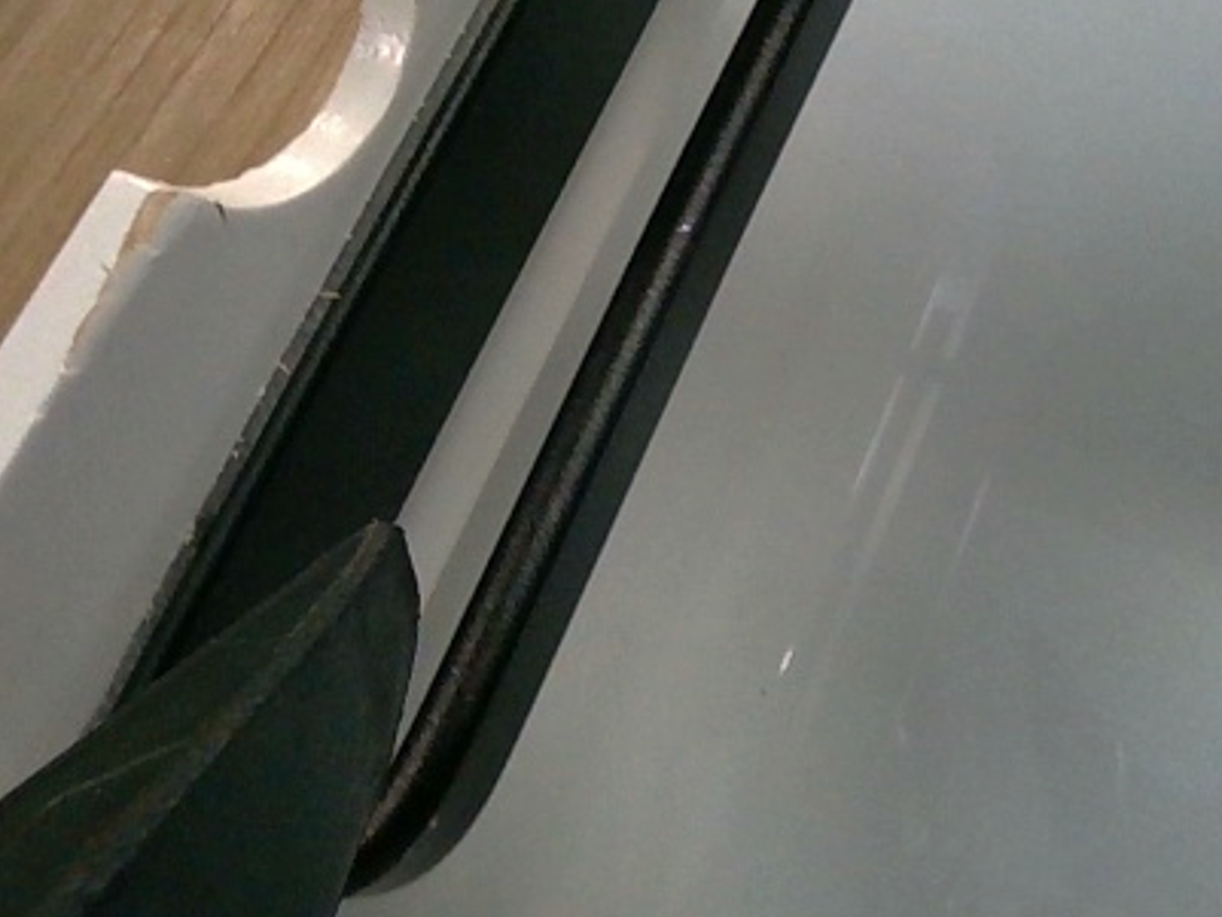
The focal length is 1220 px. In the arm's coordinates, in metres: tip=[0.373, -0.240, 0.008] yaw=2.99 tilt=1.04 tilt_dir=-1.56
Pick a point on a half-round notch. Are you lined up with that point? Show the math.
Half-round notch: pixel (324, 31)
Going straight down, the gripper lands at: (1025, 818)
Error right in the picture: about -0.096 m
Error up in the picture: about 0.106 m
Picture right, in the arm's axes = (cos(yaw), sin(yaw)) = (cos(2.99), sin(2.99)) = (-0.989, 0.151)
Picture up, in the arm's axes = (-sin(yaw), cos(yaw)) = (-0.151, -0.989)
Move = error right * picture right + error up * picture up = -0.096 * (-0.989, 0.151) + 0.106 * (-0.151, -0.989) = (0.079, -0.119) m
Goal = tip + move = (0.373, -0.240) + (0.079, -0.119) = (0.452, -0.359) m
Length of the move = sqrt(0.079^2 + (-0.119)^2) = 0.143 m
Lined up (within 0.02 m)? 0.143 >= 0.02, so no
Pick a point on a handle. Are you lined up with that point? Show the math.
Handle: pixel (690, 239)
Going straight down, the gripper lands at: (1025, 818)
Error right in the picture: about -0.021 m
Error up in the picture: about 0.040 m
Picture right, in the arm's axes = (cos(yaw), sin(yaw)) = (cos(2.99), sin(2.99)) = (-0.989, 0.151)
Picture up, in the arm's axes = (-sin(yaw), cos(yaw)) = (-0.151, -0.989)
Move = error right * picture right + error up * picture up = -0.021 * (-0.989, 0.151) + 0.040 * (-0.151, -0.989) = (0.015, -0.043) m
Goal = tip + move = (0.373, -0.240) + (0.015, -0.043) = (0.388, -0.283) m
Length of the move = sqrt(0.015^2 + (-0.043)^2) = 0.046 m
Lined up (within 0.02 m)? 0.046 >= 0.02, so no
